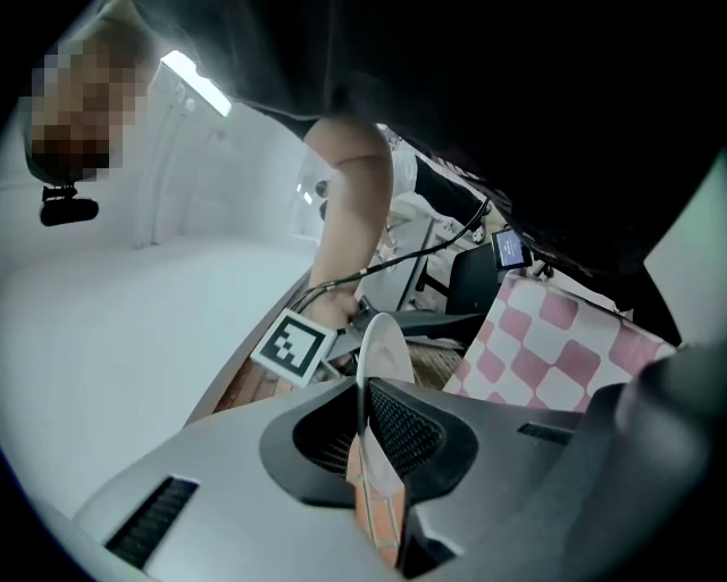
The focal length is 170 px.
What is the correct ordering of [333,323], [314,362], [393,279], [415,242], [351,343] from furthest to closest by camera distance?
[393,279] → [415,242] → [333,323] → [351,343] → [314,362]

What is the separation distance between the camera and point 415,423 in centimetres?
6.3

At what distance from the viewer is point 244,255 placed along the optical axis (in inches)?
56.98

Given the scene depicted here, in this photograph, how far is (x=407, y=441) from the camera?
0.066 m

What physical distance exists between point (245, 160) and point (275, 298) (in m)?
2.761

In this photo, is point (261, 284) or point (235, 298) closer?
point (235, 298)

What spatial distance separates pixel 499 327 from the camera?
373 millimetres

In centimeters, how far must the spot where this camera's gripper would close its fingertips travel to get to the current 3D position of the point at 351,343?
7.2

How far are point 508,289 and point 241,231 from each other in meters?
3.310

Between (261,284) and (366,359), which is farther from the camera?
(261,284)

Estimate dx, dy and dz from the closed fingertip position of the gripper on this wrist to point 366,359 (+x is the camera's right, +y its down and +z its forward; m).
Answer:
(-0.004, -0.008, -0.002)

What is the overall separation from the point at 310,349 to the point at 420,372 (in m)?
0.835

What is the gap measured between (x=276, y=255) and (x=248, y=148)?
2.027m

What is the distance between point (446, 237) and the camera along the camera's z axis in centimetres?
87.0

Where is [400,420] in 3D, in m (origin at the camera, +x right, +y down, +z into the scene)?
(0.020, 0.064, 0.072)

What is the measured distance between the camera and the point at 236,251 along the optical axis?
1482 mm

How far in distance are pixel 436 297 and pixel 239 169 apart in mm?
3297

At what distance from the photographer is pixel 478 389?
0.373 meters

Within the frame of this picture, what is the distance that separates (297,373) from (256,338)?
23.97 inches

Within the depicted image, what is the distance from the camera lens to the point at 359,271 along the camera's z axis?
0.244 metres

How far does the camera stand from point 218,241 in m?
1.644

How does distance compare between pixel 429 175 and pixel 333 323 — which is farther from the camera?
pixel 429 175

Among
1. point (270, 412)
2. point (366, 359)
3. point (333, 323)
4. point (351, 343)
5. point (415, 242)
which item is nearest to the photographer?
point (270, 412)

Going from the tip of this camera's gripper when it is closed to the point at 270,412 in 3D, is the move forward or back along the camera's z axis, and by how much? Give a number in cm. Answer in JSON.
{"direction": "back", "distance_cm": 4.9}

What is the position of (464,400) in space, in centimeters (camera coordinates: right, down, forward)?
(4.7, 5.0, 6.4)

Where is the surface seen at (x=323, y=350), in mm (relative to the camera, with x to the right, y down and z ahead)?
(-38, 61, 167)

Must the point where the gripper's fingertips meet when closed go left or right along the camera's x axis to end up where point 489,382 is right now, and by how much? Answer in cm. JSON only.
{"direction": "right", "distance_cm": 32.5}
